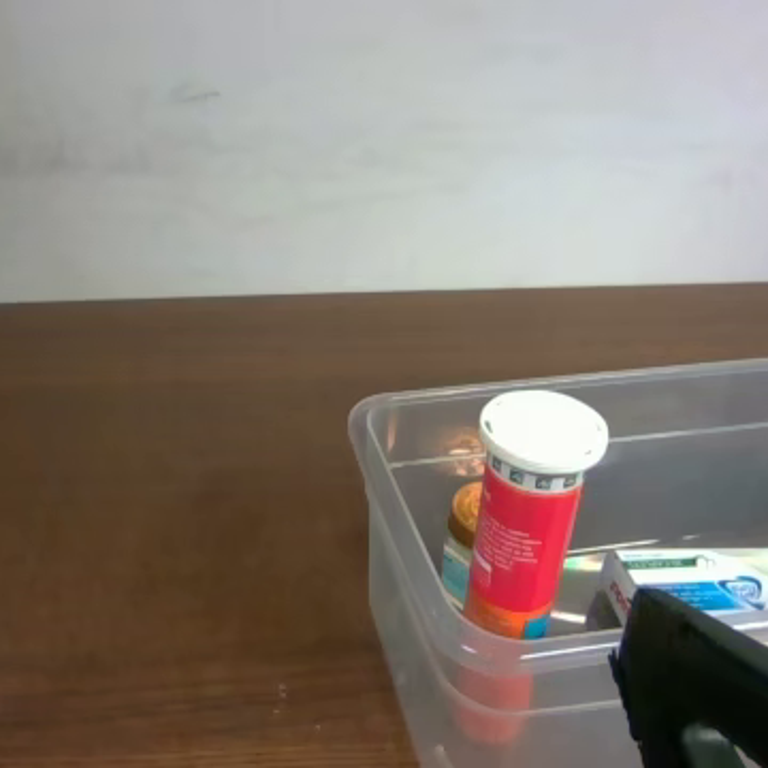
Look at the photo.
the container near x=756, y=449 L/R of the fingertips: right
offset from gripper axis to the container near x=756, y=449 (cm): 21.9 to the right, then 9.7 down
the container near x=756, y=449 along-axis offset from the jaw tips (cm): 20.7
